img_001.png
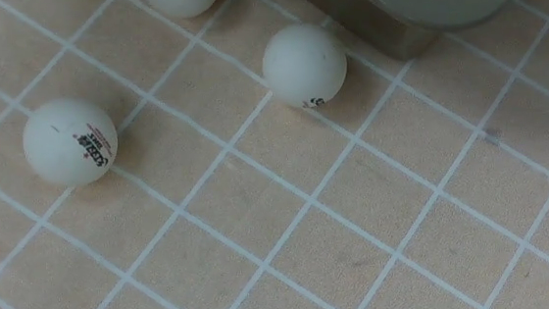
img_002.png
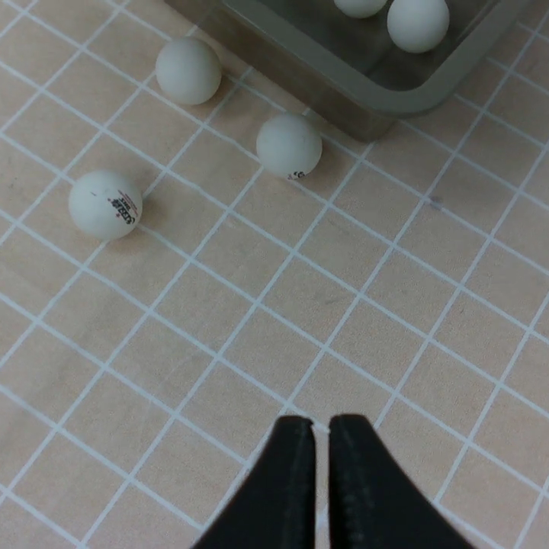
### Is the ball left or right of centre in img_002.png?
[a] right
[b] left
b

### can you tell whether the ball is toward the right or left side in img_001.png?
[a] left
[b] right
a

